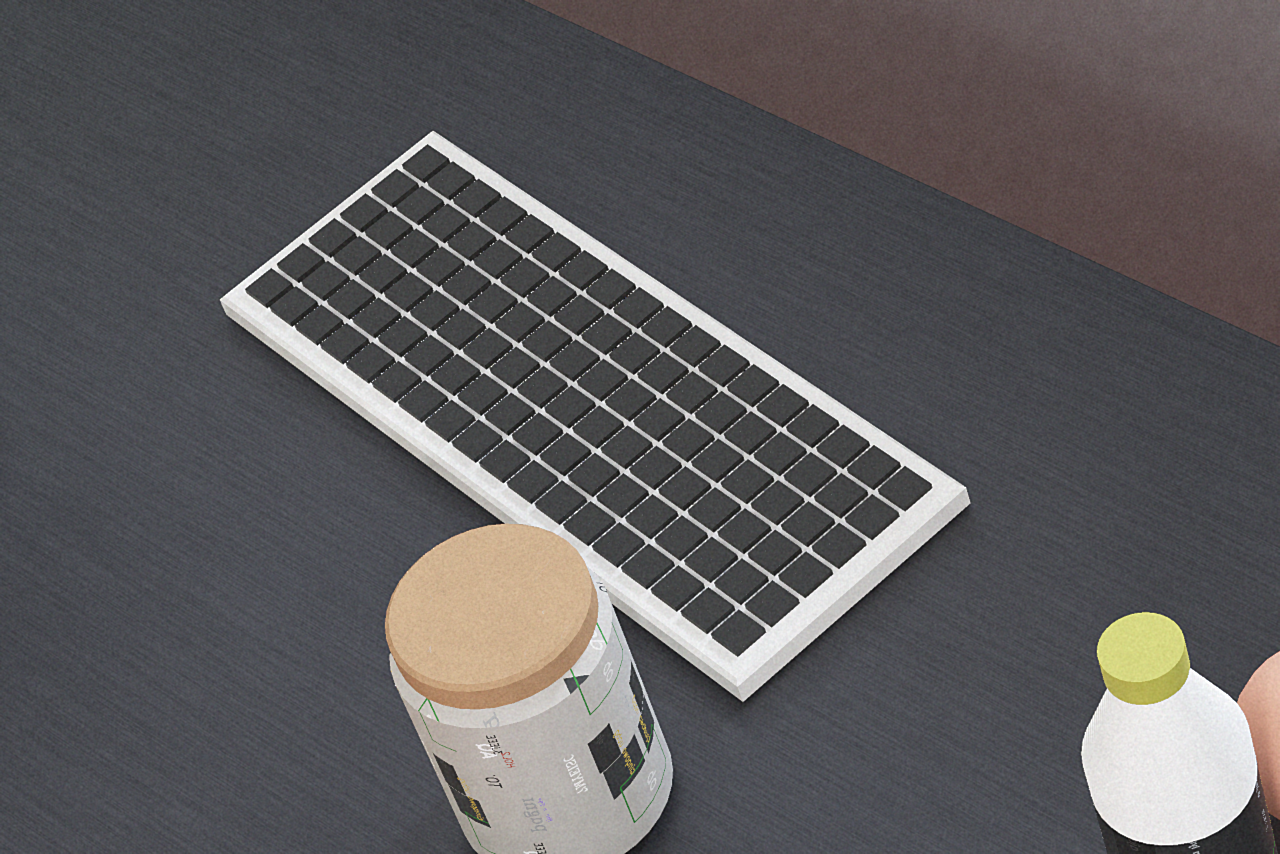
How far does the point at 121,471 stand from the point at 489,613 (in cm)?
33.0

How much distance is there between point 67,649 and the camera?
6.026 feet

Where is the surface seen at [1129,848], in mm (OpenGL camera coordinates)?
(172, -148, -1507)

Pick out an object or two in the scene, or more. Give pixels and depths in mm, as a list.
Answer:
- bottle (1170, 752): 1472 mm

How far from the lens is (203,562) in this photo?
1.851m

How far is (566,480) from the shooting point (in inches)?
71.33

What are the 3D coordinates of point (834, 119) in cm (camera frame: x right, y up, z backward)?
(11.4, 18.1, -251.4)

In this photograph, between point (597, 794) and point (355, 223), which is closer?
point (597, 794)

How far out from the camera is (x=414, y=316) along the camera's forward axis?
1897 millimetres

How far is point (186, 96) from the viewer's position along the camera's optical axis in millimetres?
2057

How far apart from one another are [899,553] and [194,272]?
403 millimetres

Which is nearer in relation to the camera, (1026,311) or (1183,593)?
(1183,593)

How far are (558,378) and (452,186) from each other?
5.50 inches

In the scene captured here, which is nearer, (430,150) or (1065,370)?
(1065,370)

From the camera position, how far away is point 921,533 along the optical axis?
175.2cm

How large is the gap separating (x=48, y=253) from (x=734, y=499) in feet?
1.325

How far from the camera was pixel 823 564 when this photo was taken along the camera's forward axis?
174.3 centimetres

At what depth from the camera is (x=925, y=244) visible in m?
1.872
